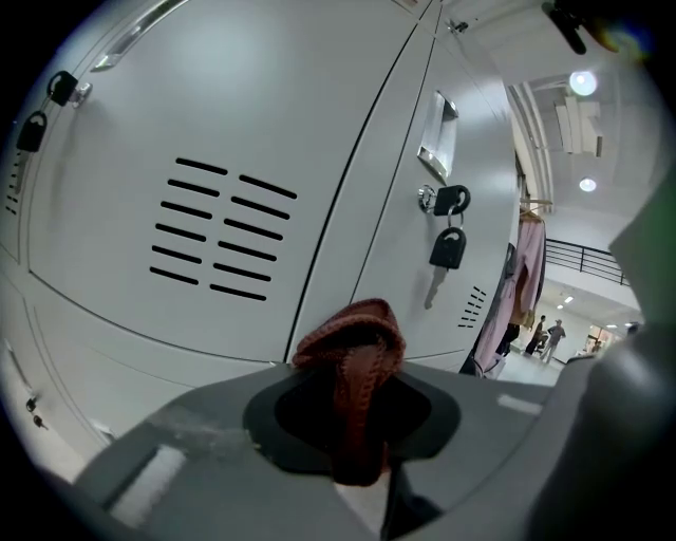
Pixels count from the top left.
- what's the real distance pixel (238,331) to the hanging padlock at pixel (447,248)
Answer in centimeters.
- Going straight from pixel (238,331) to the hanging padlock at pixel (447,248) covers 13.5 cm.
- Say the depth of the hanging padlock at pixel (447,248). Answer in centimeters.
- Seen from the camera, the hanging padlock at pixel (447,248) lies at a depth of 8.8 cm.
- whether pixel (448,309) is farther from the viewer than pixel (382,258)
Answer yes or no.
- yes
- What's the distance from my viewpoint to pixel (238,331)? Answer in centimeters.
- From the lens, pixel (238,331) is about 8.1 cm away.
- How far does pixel (286,168) lie from the point of view of this shot? Answer in centimeters.
- The z-distance from the camera to pixel (286,168) is 7.1 cm.
